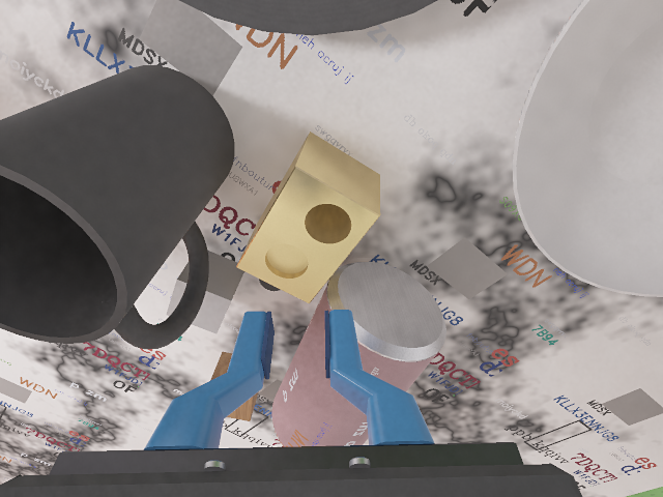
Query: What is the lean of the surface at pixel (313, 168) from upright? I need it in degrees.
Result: 0
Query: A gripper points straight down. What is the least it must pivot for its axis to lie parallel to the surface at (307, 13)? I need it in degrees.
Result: 68
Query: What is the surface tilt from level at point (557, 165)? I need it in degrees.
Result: 33
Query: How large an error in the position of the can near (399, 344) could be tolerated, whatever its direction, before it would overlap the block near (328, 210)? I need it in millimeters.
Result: 4
